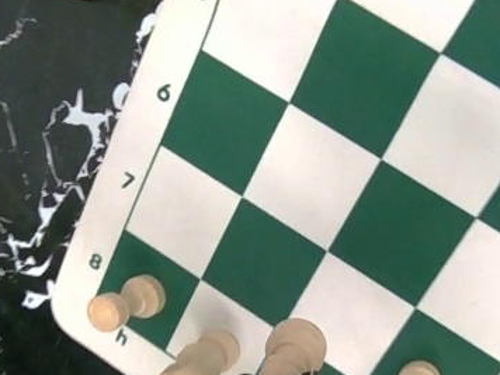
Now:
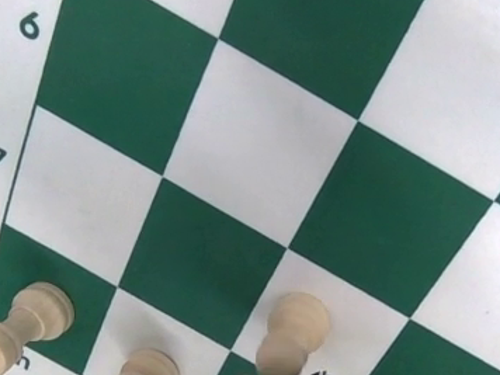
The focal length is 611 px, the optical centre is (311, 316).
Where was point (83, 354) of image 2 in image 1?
[168, 333]
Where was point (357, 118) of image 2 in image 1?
[380, 157]
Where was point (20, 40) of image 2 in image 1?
[156, 101]
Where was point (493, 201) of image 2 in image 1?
[475, 218]
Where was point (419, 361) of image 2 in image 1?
[423, 342]
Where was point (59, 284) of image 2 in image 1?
[158, 276]
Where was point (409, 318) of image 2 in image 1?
[415, 307]
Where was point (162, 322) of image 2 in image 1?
[230, 307]
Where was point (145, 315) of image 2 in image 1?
[218, 301]
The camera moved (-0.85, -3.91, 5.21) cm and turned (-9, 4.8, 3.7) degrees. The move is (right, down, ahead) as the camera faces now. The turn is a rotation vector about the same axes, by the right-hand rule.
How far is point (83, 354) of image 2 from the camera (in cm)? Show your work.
In image 1: (168, 333)
Lens distortion: small
Without the rotation = (168, 333) rotated by (9, -4.8, -3.7) degrees = (110, 247)
Disparity in y = 247 - 354 = -107 px
Pixels from centre = 247 - 316 = -69 px
Depth = (focal length * move down - pixels from centre * move ahead) / disparity = (611 * (-3.91) - (-69) * 5.21) / (-107) = (-2389.01 - (-359.49)) / (-107) = -2029.52 / (-107) = 19.0 cm
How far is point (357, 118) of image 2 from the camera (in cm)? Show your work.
In image 1: (380, 157)
Lens distortion: small
Without the rotation = (380, 157) rotated by (9, -4.8, -3.7) degrees = (317, 48)
Disparity in y = 48 - 118 = -70 px
Pixels from centre = 48 - 316 = -268 px
Depth = (focal length * move down - pixels from centre * move ahead) / disparity = (611 * (-3.91) - (-268) * 5.21) / (-70) = (-2389.01 - (-1396.28)) / (-70) = -992.73 / (-70) = 14.2 cm
